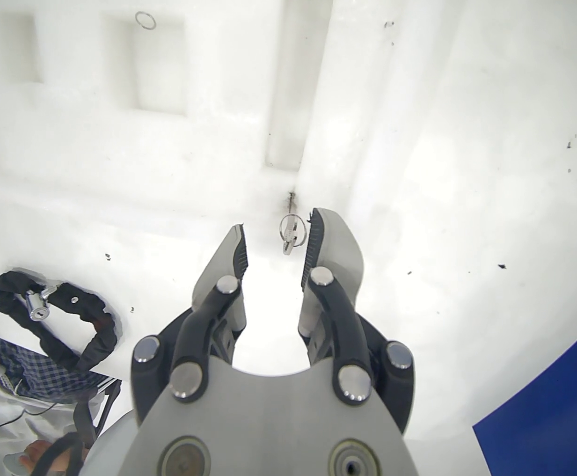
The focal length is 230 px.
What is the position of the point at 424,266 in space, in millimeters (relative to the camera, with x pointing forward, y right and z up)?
(205, 124, -25)

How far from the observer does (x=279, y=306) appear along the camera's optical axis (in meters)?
0.249

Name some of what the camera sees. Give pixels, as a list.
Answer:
- loose ring [146, 19]
- small silver key [289, 232]

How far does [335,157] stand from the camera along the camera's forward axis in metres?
0.136

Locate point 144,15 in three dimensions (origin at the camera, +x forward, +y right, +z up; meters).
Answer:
(0.103, -0.078, 0.121)

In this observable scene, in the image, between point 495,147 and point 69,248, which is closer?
point 495,147

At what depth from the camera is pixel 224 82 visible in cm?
11.8

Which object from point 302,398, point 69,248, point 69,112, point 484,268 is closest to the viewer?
point 302,398

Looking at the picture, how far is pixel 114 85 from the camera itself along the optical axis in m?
0.122

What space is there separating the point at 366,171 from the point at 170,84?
0.130m

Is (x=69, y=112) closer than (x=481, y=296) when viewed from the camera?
Yes

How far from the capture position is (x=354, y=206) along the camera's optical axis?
0.505 ft

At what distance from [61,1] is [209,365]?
0.677ft

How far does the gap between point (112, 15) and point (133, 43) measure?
0.70 inches

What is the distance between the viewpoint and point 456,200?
17.1cm

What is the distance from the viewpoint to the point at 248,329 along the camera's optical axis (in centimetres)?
27.4

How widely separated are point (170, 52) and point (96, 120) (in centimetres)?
7.0

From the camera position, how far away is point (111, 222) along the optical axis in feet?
0.609
